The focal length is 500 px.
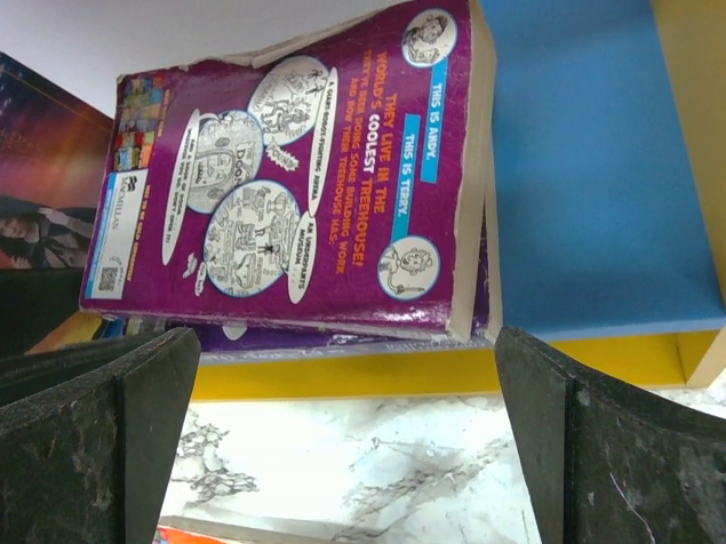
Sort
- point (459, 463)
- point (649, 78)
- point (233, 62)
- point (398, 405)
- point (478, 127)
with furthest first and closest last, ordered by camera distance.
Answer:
point (398, 405) > point (459, 463) > point (233, 62) > point (649, 78) > point (478, 127)

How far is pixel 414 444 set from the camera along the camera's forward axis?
0.338 metres

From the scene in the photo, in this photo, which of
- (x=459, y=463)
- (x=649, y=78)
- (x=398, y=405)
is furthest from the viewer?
(x=398, y=405)

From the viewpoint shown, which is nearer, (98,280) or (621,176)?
(621,176)

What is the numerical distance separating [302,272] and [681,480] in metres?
0.147

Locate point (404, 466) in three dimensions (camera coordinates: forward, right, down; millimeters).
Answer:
(336, 28, 133)

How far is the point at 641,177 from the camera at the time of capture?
7.58 inches

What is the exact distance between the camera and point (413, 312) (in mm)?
167

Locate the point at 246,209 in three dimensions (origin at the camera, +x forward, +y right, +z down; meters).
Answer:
(0.213, -0.050, -0.027)

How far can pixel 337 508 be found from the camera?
1.134 ft

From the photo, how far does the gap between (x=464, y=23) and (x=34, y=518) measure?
0.194 meters

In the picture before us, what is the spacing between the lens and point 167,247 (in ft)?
0.755

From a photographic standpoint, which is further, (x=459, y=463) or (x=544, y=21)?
(x=459, y=463)

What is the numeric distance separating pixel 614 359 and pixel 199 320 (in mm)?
236

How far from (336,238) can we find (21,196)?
191 millimetres

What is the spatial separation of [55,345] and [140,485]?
19.0cm

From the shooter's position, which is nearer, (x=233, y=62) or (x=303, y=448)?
(x=233, y=62)

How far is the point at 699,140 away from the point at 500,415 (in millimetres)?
205

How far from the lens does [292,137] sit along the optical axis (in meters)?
0.211

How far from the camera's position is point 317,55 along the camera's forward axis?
0.215 m

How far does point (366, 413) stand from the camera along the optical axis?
1.185 ft

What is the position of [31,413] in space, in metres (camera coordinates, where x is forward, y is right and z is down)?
(0.084, -0.057, 0.024)

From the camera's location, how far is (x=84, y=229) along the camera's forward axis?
11.14 inches
